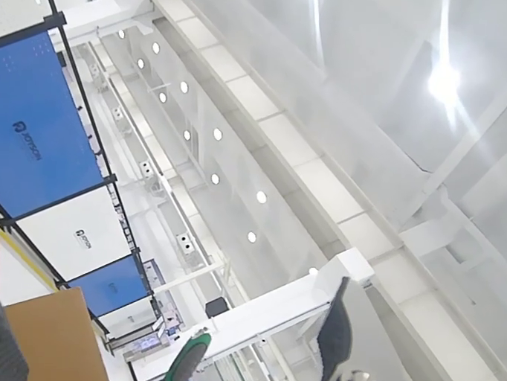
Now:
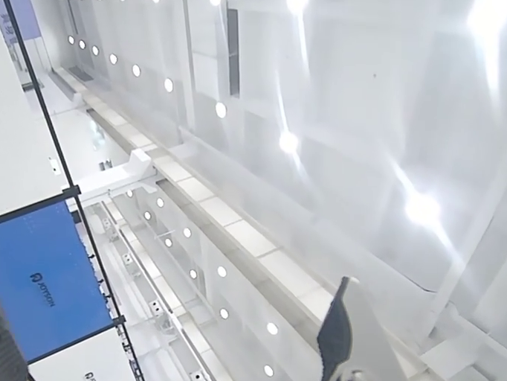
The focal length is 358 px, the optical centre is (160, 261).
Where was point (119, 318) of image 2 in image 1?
[110, 177]
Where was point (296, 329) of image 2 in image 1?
[285, 198]
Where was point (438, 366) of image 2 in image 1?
[414, 244]
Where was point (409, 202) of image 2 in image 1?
[434, 73]
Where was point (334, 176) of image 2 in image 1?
[358, 30]
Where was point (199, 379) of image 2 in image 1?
[185, 241]
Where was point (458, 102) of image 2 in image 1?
out of view
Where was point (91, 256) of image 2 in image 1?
[78, 107]
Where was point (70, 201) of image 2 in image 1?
[54, 35]
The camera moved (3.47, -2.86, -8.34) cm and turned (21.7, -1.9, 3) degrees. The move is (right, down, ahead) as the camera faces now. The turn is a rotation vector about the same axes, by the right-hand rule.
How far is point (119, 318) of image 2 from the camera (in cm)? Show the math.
Same point in image 1: (110, 177)
Lens distortion: small
With the camera's turn undone = (110, 177) rotated by (-21.7, 1.9, -3) degrees = (122, 317)
Parallax in x = 122 - 119 = 3 px, too small to triangulate
Estimated depth ≈ 350.5 cm
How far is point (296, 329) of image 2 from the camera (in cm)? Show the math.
Same point in image 1: (285, 198)
Lens distortion: small
With the camera's turn undone = (285, 198) rotated by (-21.7, 1.9, -3) degrees = (299, 328)
Parallax in x = 299 - 296 = 3 px, too small to triangulate
Estimated depth ≈ 957.2 cm
